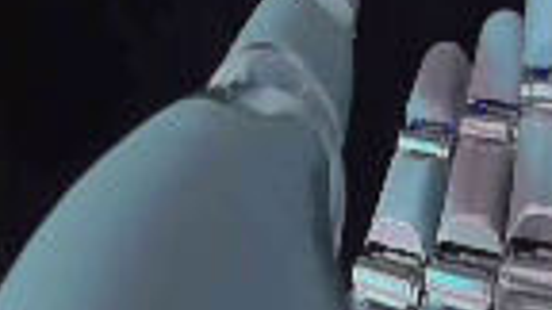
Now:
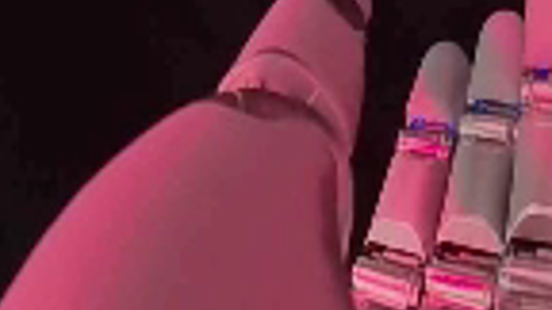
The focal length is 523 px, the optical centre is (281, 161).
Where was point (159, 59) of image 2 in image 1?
[135, 70]
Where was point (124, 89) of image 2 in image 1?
[101, 97]
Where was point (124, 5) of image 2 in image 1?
[104, 14]
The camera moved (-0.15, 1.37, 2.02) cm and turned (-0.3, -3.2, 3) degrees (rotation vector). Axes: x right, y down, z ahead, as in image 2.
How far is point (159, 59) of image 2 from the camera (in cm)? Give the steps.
Match in image 1: (135, 70)
Lens distortion: too large to triangulate
Depth by eye ~ 59.9 cm
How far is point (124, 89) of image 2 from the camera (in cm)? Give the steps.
Match in image 1: (101, 97)
Lens distortion: too large to triangulate
Depth by eye ~ 60.3 cm
